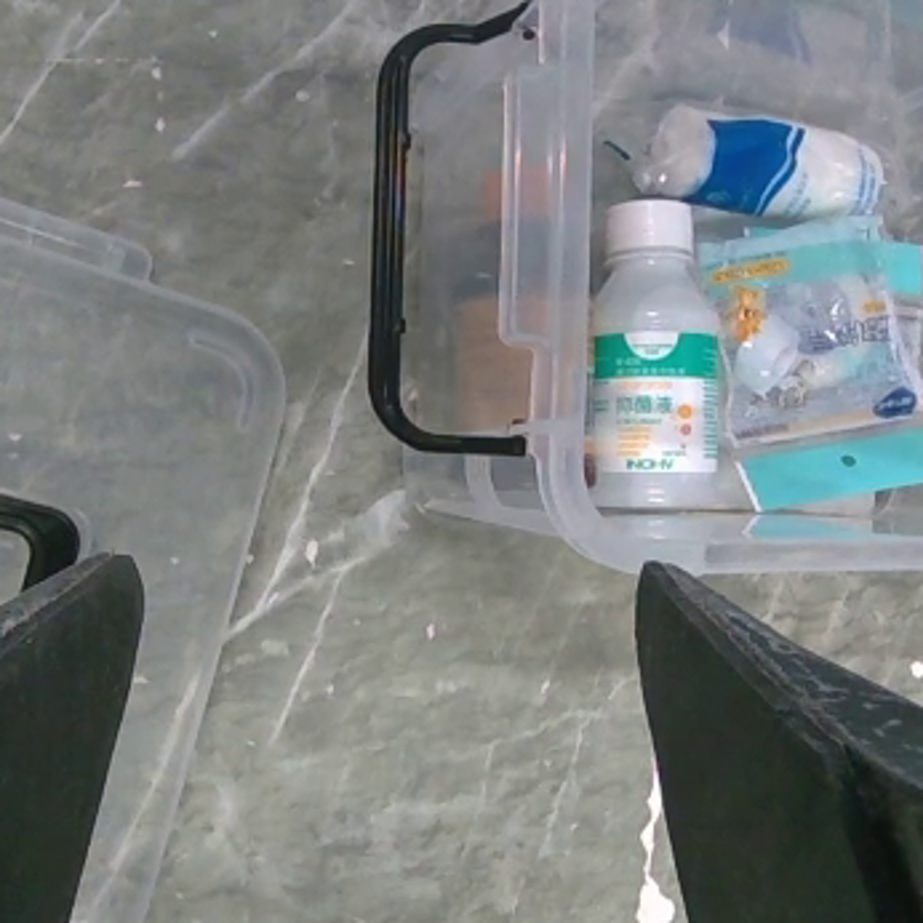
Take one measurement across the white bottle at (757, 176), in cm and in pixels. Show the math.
Actual size ≈ 3.3 cm
Edges: (751, 215), (767, 117)
Size in the image = √((767 - 751)² + (215 - 117)²) = 99 px
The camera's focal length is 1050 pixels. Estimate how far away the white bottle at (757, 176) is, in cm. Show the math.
Depth = focal length · actual size / size in the image = 1050 · 3.3 / 99 = 35.0 cm
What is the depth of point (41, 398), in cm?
30.7
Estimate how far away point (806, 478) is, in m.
0.346
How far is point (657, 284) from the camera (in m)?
0.333
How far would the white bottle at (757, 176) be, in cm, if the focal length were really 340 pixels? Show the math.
Depth = focal length · actual size / size in the image = 340 · 3.3 / 99 = 11.3 cm
